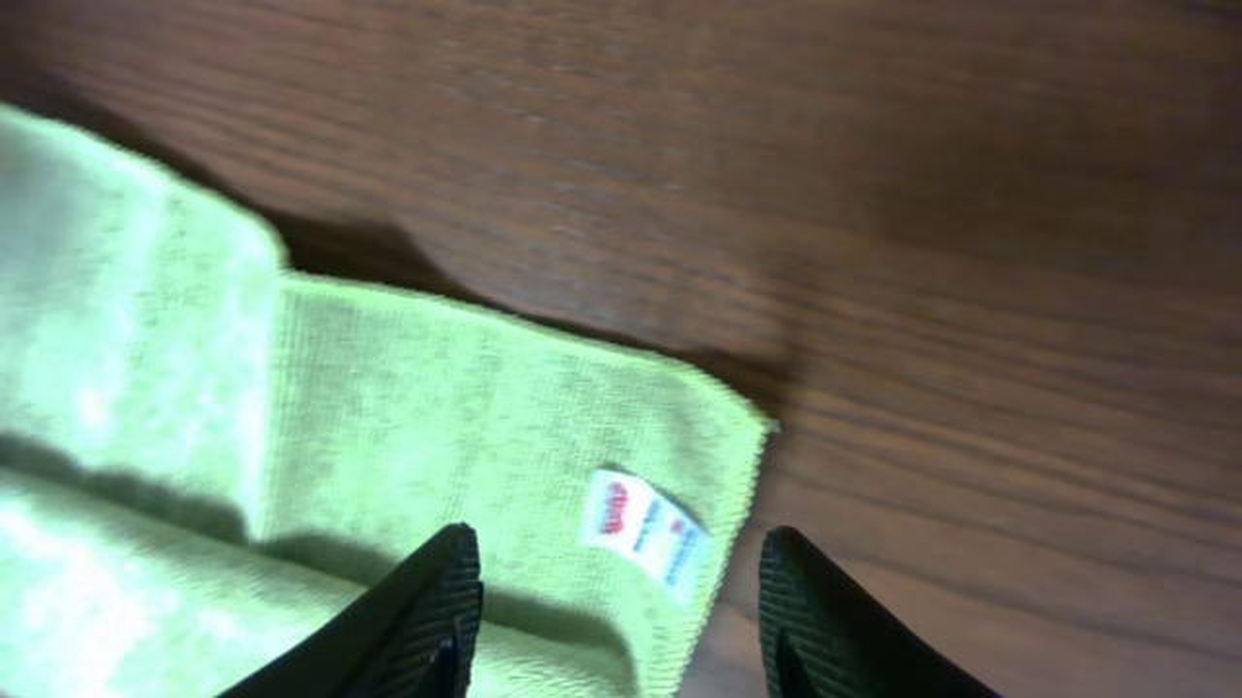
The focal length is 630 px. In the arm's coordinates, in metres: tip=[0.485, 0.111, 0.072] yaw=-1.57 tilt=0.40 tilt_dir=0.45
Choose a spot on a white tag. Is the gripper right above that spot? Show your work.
White tag: at (635, 524)
Where the gripper would land: (667, 456)
Gap right in the image ≈ -0.009 m
Gap up in the image ≈ -0.019 m
Image right, in the arm's axes = (cos(yaw), sin(yaw)) = (cos(-1.57), sin(-1.57)) = (0.001, -1.000)
Image up, in the arm's axes = (-sin(yaw), cos(yaw)) = (1.000, 0.001)
Move = gap right × image right + gap up × image up = -0.009 × (0.001, -1.000) + (-0.019) × (1.000, 0.001) = (-0.019, 0.009) m
Target = tip + move = (0.485, 0.111) + (-0.019, 0.009) = (0.466, 0.120) m
Length of the move = √((-0.019)² + 0.009²) = 0.021 m
Lined up (within 0.02 m)? 0.021 ≥ 0.02, so no
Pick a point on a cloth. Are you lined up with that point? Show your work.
Cloth: at (264, 415)
Where the gripper would land: (667, 456)
Gap right in the image ≈ -0.125 m
Gap up in the image ≈ 0.006 m
Image right, in the arm's axes = (cos(yaw), sin(yaw)) = (cos(-1.57), sin(-1.57)) = (0.001, -1.000)
Image up, in the arm's axes = (-sin(yaw), cos(yaw)) = (1.000, 0.001)
Move = gap right × image right + gap up × image up = -0.125 × (0.001, -1.000) + 0.006 × (1.000, 0.001) = (0.006, 0.125) m
Target = tip + move = (0.485, 0.111) + (0.006, 0.125) = (0.491, 0.236) m
Length of the move = √(0.006² + 0.125²) = 0.125 m
Lined up (within 0.02 m)? 0.125 ≥ 0.02, so no
